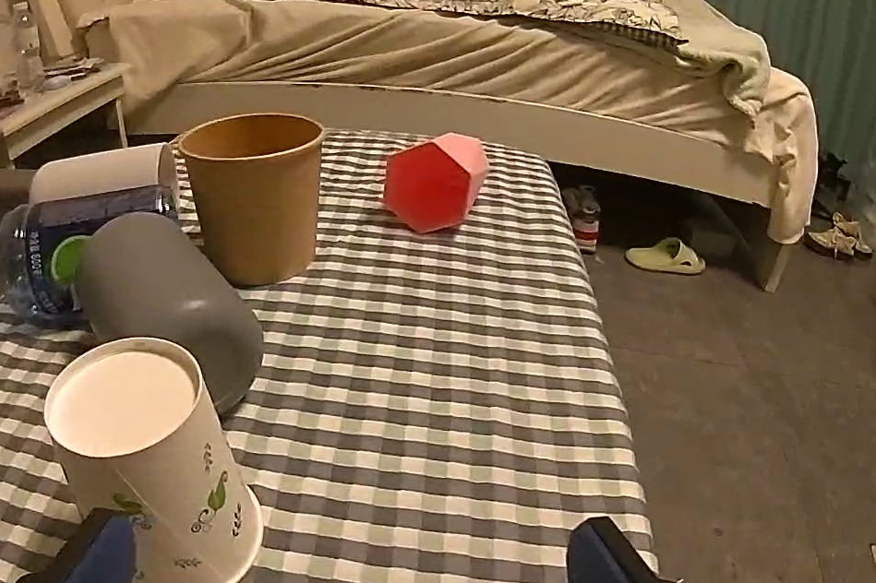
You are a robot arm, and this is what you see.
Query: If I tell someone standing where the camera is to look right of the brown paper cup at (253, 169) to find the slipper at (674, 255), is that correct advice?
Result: yes
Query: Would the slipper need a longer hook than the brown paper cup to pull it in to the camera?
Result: yes
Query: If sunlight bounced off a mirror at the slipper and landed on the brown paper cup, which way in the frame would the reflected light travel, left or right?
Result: left
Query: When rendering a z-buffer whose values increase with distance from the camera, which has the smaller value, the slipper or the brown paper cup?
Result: the brown paper cup
